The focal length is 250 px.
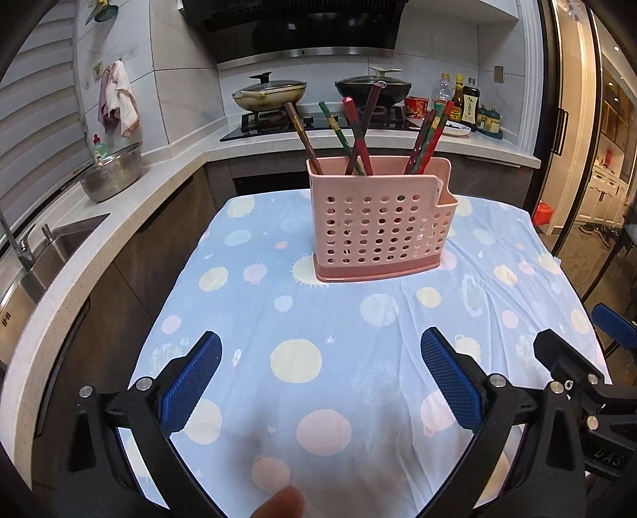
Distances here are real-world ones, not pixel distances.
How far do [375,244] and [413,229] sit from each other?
50 millimetres

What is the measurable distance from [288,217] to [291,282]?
0.16 metres

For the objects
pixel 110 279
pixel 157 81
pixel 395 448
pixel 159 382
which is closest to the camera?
pixel 159 382

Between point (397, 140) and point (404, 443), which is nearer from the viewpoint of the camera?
point (404, 443)

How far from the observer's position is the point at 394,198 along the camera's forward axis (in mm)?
245

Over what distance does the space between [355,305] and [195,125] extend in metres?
1.02

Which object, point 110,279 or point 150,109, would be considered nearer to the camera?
point 110,279

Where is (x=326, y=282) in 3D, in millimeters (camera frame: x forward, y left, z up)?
(319, -10, -31)

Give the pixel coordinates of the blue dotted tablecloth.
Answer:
(318, 318)

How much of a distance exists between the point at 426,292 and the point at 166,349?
13.30 inches

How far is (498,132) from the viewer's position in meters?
0.81

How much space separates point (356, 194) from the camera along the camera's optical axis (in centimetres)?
24.0

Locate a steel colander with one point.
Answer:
(112,171)

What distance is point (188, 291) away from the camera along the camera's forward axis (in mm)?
315

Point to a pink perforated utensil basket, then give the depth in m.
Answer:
[377, 222], 0.264 m

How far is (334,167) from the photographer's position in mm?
278

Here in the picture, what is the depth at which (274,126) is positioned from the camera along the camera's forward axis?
2.767 feet

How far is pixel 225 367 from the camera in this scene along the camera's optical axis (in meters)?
0.23

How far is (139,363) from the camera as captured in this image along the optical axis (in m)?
0.23

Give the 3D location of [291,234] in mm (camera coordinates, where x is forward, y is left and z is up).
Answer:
(401, 45, 39)
